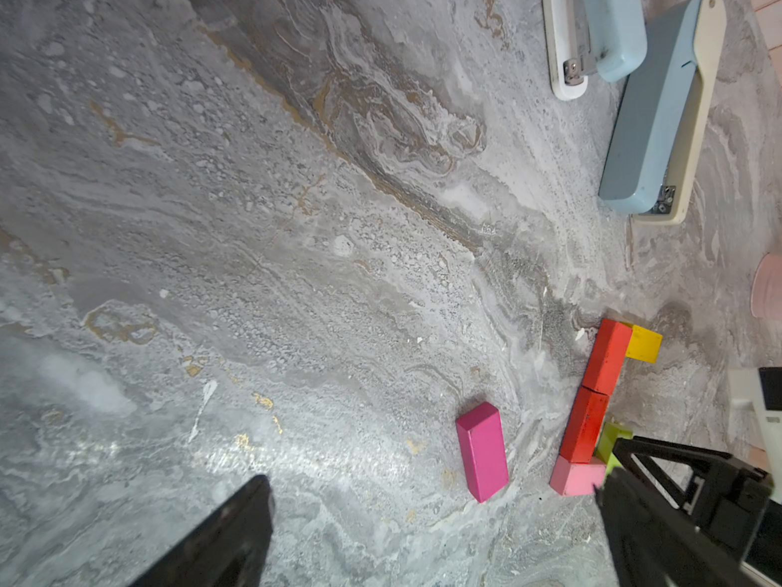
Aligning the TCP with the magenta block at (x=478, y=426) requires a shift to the right.
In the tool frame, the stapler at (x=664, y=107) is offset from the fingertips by 16.0 centimeters right, 9.1 centimeters up and 20.6 centimeters forward.
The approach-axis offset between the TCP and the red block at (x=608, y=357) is 16.9 centimeters.
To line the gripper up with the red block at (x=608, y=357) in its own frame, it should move 14.4 centimeters right and 8.5 centimeters down.
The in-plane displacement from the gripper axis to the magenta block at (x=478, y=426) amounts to 2.6 centimeters right and 8.5 centimeters down.
